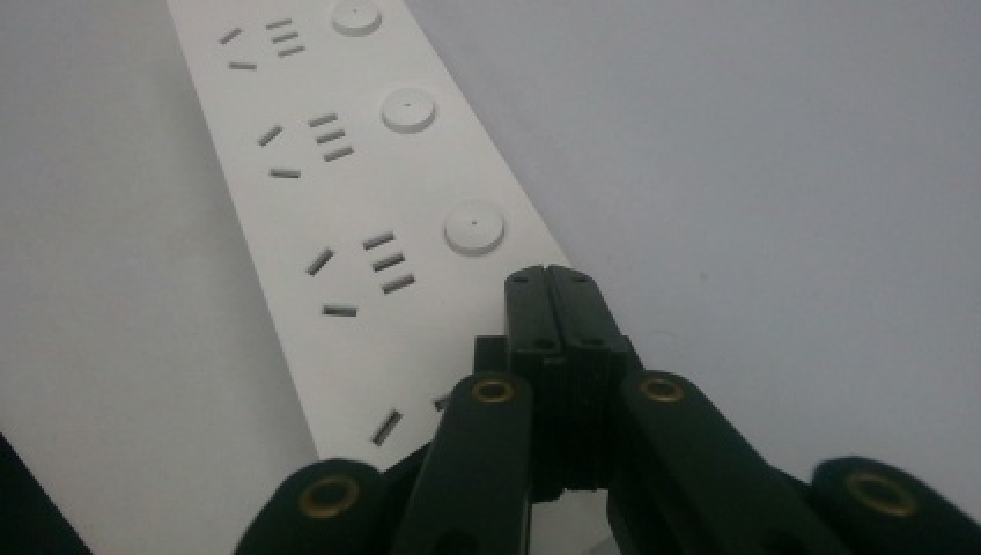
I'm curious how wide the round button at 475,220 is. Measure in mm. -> 14 millimetres
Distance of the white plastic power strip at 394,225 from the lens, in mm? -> 123 millimetres
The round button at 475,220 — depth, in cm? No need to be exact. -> 12 centimetres
